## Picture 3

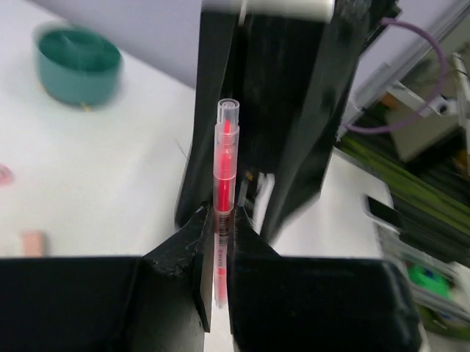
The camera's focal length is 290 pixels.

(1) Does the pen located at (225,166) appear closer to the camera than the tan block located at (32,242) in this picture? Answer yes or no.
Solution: Yes.
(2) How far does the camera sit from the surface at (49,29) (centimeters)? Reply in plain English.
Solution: The distance between the lens and the surface at (49,29) is 53.6 centimetres.
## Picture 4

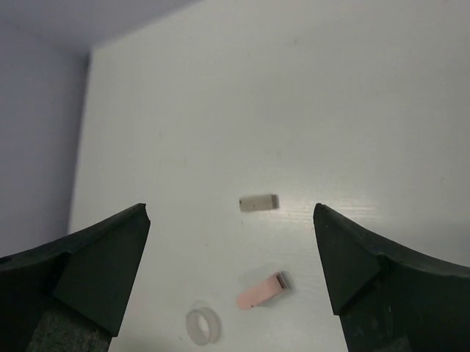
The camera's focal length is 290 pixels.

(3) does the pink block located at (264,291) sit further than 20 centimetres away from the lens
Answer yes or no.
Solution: Yes.
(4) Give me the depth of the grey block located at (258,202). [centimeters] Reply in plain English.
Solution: The grey block located at (258,202) is at a depth of 41.8 centimetres.
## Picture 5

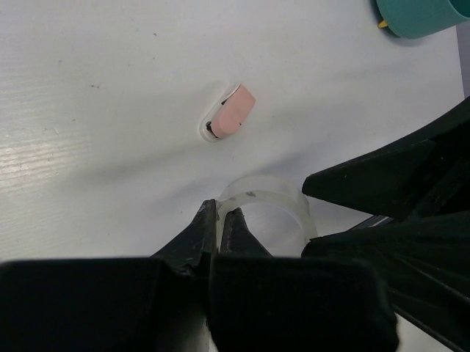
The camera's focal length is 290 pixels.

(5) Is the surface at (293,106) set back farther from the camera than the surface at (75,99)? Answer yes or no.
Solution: Yes.
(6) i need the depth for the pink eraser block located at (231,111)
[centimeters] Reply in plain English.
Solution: The range from the camera to the pink eraser block located at (231,111) is 27.2 centimetres.
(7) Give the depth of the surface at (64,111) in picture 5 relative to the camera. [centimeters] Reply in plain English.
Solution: The camera is separated from the surface at (64,111) in picture 5 by 23.5 centimetres.
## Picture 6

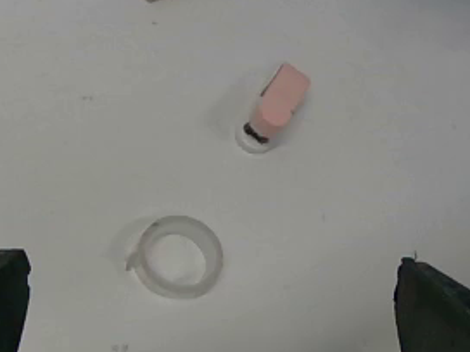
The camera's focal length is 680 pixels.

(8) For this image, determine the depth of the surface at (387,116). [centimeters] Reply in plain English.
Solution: The surface at (387,116) sits 51.4 centimetres from the camera.
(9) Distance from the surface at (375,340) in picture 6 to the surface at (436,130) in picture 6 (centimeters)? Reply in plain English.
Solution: The distance from the surface at (436,130) in picture 6 to the surface at (375,340) in picture 6 is 17.5 centimetres.
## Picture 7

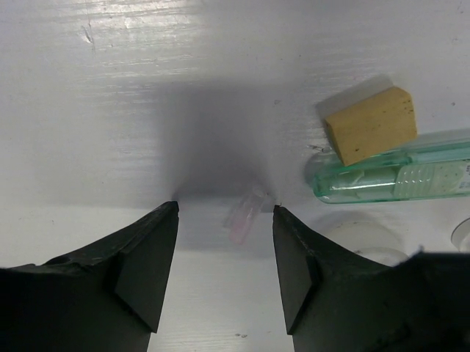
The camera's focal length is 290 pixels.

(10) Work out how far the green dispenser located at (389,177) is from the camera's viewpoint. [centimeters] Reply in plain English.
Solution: Seen from the camera, the green dispenser located at (389,177) lies at a depth of 13.4 centimetres.
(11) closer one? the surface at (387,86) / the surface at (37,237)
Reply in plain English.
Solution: Of the surface at (37,237) and the surface at (387,86), the one nearer the lens is the surface at (387,86).
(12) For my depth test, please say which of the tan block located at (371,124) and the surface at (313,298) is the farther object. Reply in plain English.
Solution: Of the tan block located at (371,124) and the surface at (313,298), the camera is farther from the tan block located at (371,124).
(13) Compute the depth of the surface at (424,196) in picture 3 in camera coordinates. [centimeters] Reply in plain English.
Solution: Along the camera's viewing axis, the surface at (424,196) in picture 3 is 318.6 centimetres out.
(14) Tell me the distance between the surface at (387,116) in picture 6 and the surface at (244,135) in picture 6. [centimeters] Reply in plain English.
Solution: Between the surface at (387,116) in picture 6 and the surface at (244,135) in picture 6, the distance is 12.2 centimetres.
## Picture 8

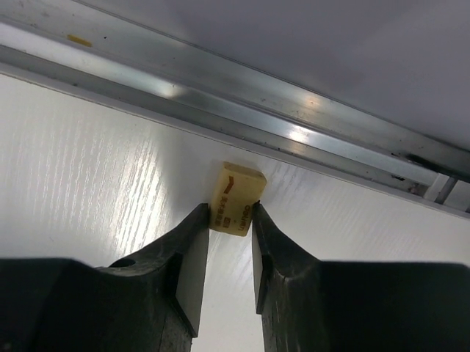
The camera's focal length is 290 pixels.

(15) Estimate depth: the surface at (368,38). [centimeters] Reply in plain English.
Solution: The z-distance from the camera to the surface at (368,38) is 15.7 centimetres.
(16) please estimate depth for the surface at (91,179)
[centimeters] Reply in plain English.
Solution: The range from the camera to the surface at (91,179) is 13.5 centimetres.
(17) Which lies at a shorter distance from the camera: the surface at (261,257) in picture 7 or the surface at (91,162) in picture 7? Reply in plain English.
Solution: Depth-wise, of the surface at (261,257) in picture 7 and the surface at (91,162) in picture 7, the nearer is the surface at (91,162) in picture 7.
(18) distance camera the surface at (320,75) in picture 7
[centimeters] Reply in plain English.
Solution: The camera sees the surface at (320,75) in picture 7 at a depth of 12.0 centimetres.
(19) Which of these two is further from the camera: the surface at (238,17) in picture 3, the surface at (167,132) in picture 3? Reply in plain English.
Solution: Of the surface at (238,17) in picture 3 and the surface at (167,132) in picture 3, the one farther from the camera is the surface at (167,132) in picture 3.
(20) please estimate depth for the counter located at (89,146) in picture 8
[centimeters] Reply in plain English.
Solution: Along the camera's viewing axis, the counter located at (89,146) in picture 8 is 12.9 centimetres out.
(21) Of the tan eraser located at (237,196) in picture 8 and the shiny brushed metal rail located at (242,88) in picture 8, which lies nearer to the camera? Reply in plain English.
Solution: Between the shiny brushed metal rail located at (242,88) in picture 8 and the tan eraser located at (237,196) in picture 8, the nearer to the camera turns out to be the tan eraser.
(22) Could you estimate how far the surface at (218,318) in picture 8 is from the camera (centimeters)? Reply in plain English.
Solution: Looking through the camera, the surface at (218,318) in picture 8 is about 18.1 centimetres away.
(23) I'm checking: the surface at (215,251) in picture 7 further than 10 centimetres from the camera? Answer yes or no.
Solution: Yes.
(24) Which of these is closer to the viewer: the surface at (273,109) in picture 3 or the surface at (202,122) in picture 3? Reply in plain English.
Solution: Between the surface at (273,109) in picture 3 and the surface at (202,122) in picture 3, the one more in the foreground is the surface at (202,122) in picture 3.
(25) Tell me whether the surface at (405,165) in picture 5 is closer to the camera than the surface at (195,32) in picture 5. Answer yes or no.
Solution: Yes.
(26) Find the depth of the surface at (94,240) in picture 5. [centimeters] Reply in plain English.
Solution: The range from the camera to the surface at (94,240) in picture 5 is 24.7 centimetres.
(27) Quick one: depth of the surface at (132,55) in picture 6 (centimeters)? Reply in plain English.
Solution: From where the picture was taken, the surface at (132,55) in picture 6 is about 46.0 centimetres away.
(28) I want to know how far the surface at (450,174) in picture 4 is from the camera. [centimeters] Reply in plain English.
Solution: The distance between the lens and the surface at (450,174) in picture 4 is 29.9 centimetres.
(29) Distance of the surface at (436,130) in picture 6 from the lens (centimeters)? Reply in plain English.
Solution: From the look of it, the surface at (436,130) in picture 6 is 52.5 centimetres from the camera.
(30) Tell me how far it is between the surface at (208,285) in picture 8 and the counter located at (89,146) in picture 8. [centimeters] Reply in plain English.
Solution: The direct distance between the surface at (208,285) in picture 8 and the counter located at (89,146) in picture 8 works out to 10.0 centimetres.
